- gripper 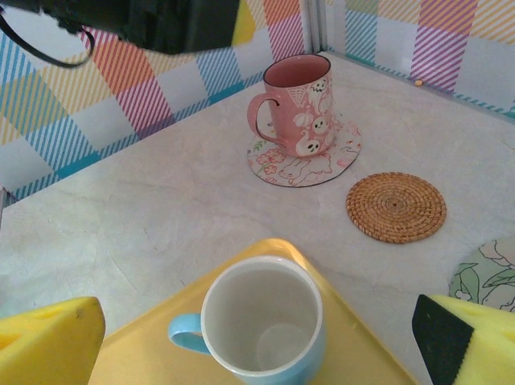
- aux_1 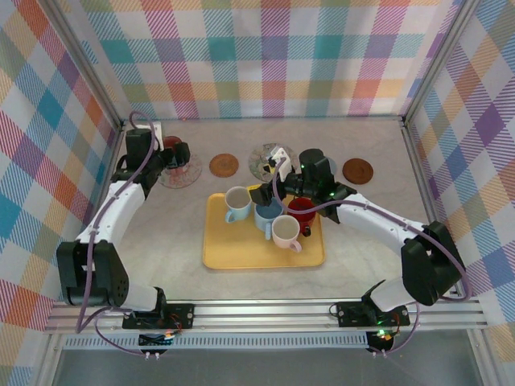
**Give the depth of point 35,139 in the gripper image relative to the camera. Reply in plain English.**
Point 35,139 in the gripper image has a depth from the camera of 0.574 m.

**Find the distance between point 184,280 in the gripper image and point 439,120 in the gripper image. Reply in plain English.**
A straight line from point 184,280 in the gripper image to point 439,120 in the gripper image would be 0.418 m long.

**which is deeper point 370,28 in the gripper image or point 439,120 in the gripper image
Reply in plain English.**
Of the pair point 370,28 in the gripper image and point 439,120 in the gripper image, the one farther out is point 370,28 in the gripper image.

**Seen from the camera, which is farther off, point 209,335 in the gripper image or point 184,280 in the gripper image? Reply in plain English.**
Between point 209,335 in the gripper image and point 184,280 in the gripper image, the one lying at greater depth is point 184,280 in the gripper image.

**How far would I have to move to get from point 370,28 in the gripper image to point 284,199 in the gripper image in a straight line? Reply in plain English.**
Point 284,199 in the gripper image lies at a distance from point 370,28 in the gripper image of about 0.413 m.

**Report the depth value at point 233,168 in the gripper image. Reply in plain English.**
The distance between the lens and point 233,168 in the gripper image is 0.485 m.

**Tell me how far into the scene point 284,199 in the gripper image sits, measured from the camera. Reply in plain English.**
The camera is separated from point 284,199 in the gripper image by 0.418 m.

